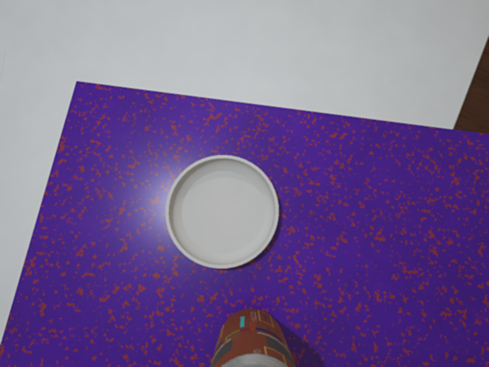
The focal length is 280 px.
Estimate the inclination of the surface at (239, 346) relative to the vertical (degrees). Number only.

0

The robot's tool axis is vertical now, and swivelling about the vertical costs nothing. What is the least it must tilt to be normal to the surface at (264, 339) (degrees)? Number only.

90

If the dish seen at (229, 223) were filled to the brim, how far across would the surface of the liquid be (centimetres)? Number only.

11.0

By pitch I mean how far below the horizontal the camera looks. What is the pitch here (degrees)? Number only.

79

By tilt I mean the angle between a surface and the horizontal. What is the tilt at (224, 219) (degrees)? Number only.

0

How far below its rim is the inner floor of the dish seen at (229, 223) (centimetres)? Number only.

1.6

